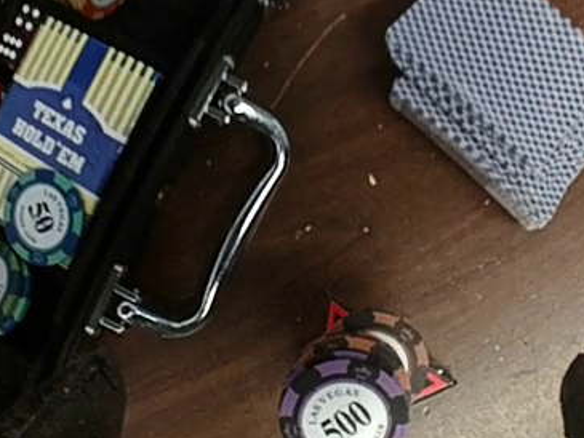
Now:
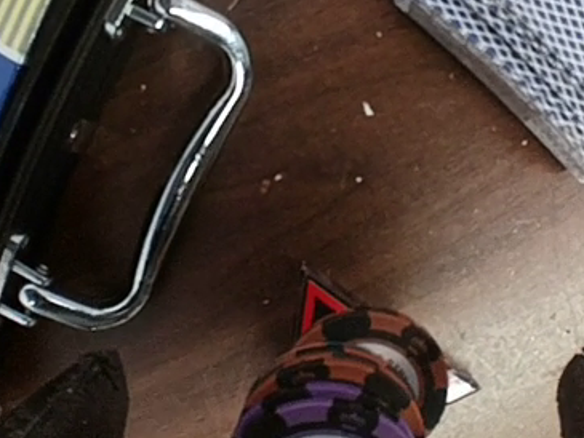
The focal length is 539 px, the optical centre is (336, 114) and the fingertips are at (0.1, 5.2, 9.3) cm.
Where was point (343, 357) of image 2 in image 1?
[356, 336]
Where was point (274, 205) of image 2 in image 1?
[305, 248]
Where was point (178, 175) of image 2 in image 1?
[236, 226]
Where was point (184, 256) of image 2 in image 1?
[239, 284]
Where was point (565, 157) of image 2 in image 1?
[514, 211]
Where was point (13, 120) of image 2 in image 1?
[123, 185]
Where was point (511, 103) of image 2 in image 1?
[473, 174]
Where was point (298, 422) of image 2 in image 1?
[328, 374]
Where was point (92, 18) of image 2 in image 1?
[181, 115]
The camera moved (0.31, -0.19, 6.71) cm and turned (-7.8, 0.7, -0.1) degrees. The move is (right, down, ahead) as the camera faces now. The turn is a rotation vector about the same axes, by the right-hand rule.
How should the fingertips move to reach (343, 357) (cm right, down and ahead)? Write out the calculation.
In image 1: (356, 336)
Lens distortion: significant, but it mostly cancels in the depth
Without the rotation = (356, 336) rotated by (7.8, -0.7, 0.1) degrees = (348, 254)
Shift in y = 254 − 357 = -103 px
Pixels from centre = 254 − 114 = 140 px
Depth = (focal length × move down − pixels from centre × move ahead) ÷ shift = (539 × (-0.19) − 140 × 6.71) ÷ (-103) = (-102.41 − 939.4) ÷ (-103) = -1041.81 ÷ (-103) = 10.1 cm
Right of the camera ≈ 0.1 cm
Down from the camera ≈ 4.9 cm
From the fingertips = (right, down, depth) − fingertips = (0.1, 4.9, 10.1) − (0.1, 5.2, 9.3) = (0.0, -0.3, 0.8) cm
Would closing now pinch that exact spot? maybe
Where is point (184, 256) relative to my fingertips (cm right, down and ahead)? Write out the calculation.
In image 1: (239, 284)
Lens distortion: small
Without the rotation = (239, 284) rotated by (7.8, -0.7, 0.1) degrees = (235, 206)
Shift in x = 235 − 184 = 51 px
Pixels from centre = 235 − 336 = -101 px
Depth = (focal length × move right − pixels from centre × move ahead) ÷ shift = (539 × 0.31 − (-101) × 6.71) ÷ 51 = (167.09 − (-677.71)) ÷ 51 = 844.8 ÷ 51 = 16.6 cm
Right of the camera ≈ -4.9 cm
Down from the camera ≈ 4.6 cm
From the fingertips = (right, down, depth) − fingertips = (-4.9, 4.6, 16.6) − (0.1, 5.2, 9.3) = (-5.0, -0.6, 7.3) cm
Would closing now pinch that exact spot? no
